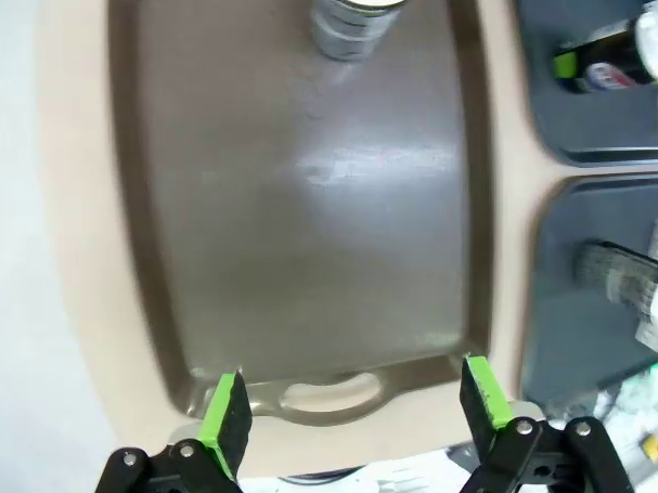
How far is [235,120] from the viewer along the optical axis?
0.925ft

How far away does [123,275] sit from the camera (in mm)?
304

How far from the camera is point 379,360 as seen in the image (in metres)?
0.340

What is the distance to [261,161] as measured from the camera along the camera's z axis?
291 millimetres

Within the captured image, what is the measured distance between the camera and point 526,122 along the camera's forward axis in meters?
0.304

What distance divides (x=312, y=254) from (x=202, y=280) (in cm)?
9.3

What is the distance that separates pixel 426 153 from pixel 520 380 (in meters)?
0.259

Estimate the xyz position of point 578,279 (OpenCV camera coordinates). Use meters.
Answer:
(0.256, 0.032, 0.347)

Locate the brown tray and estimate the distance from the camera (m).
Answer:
[302,263], 0.313 m

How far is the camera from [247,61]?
0.272 m

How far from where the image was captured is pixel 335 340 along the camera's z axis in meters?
0.331

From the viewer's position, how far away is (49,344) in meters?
0.313

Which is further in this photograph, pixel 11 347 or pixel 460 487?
pixel 460 487

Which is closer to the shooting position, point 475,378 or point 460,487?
point 475,378

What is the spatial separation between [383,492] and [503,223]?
498 mm

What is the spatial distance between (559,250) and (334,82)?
259 mm

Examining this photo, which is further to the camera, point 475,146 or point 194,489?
point 475,146

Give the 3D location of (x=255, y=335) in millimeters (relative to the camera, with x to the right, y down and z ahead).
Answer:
(-62, 75, 323)
